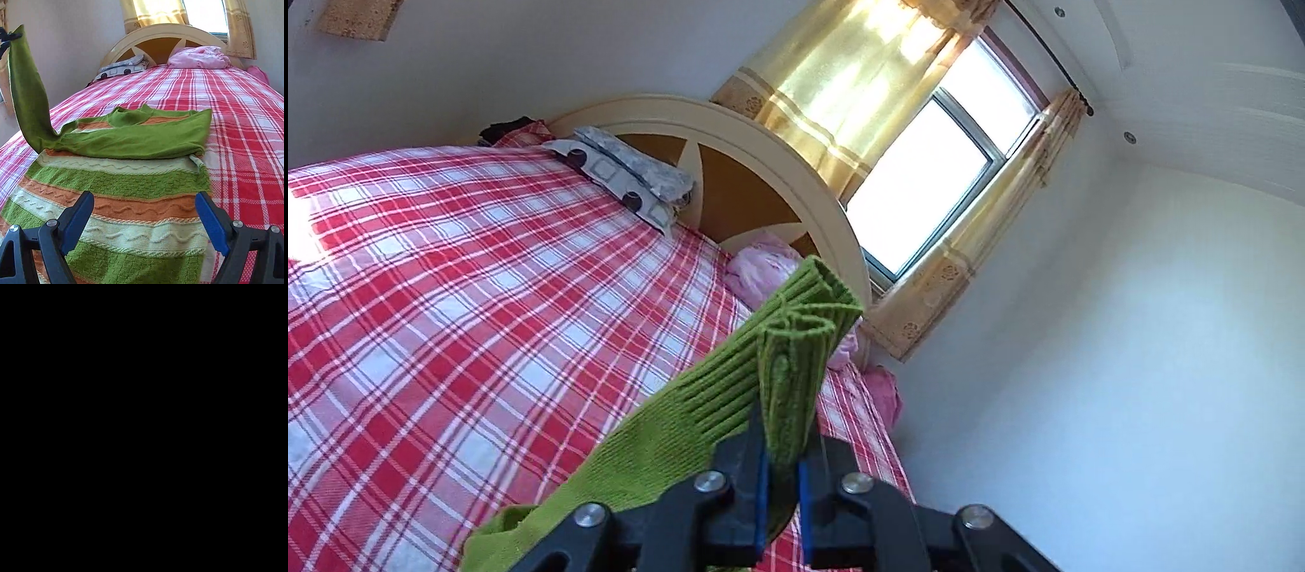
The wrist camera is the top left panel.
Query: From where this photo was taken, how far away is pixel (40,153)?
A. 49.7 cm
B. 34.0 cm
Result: B
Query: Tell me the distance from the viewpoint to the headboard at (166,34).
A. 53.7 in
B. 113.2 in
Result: A
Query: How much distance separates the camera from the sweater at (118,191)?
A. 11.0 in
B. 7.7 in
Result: B
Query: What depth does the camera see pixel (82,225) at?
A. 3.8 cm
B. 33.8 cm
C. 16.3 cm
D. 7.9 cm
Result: D
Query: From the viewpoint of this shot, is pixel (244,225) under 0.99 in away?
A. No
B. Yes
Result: A
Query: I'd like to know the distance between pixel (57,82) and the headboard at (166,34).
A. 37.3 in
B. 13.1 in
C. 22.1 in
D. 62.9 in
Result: D
